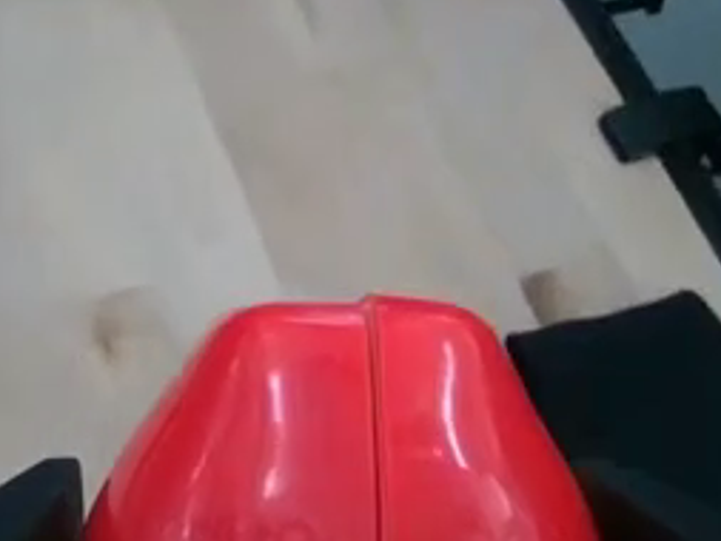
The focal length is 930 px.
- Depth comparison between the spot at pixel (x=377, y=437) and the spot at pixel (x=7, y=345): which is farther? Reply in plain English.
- Of the spot at pixel (x=377, y=437) and the spot at pixel (x=7, y=345), the one sitting further away is the spot at pixel (x=7, y=345).
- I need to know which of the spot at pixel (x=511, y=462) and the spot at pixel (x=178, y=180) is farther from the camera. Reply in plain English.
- Of the two, the spot at pixel (x=511, y=462) and the spot at pixel (x=178, y=180), the farther is the spot at pixel (x=178, y=180).
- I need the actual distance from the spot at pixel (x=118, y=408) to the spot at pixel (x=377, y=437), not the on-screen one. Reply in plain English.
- Measured point to point, the spot at pixel (x=118, y=408) and the spot at pixel (x=377, y=437) are 256 mm apart.
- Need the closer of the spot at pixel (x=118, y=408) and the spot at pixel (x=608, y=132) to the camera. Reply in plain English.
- Of the spot at pixel (x=118, y=408) and the spot at pixel (x=608, y=132), nearest the camera position is the spot at pixel (x=118, y=408).
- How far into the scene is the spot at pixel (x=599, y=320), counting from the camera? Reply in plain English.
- Looking through the camera, the spot at pixel (x=599, y=320) is about 347 mm away.
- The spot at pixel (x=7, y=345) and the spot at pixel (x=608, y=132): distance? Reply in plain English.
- distance from the spot at pixel (x=7, y=345) to the spot at pixel (x=608, y=132) is roughly 268 mm
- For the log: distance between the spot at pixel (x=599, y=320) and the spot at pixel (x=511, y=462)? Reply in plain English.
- distance from the spot at pixel (x=599, y=320) to the spot at pixel (x=511, y=462) is roughly 269 mm
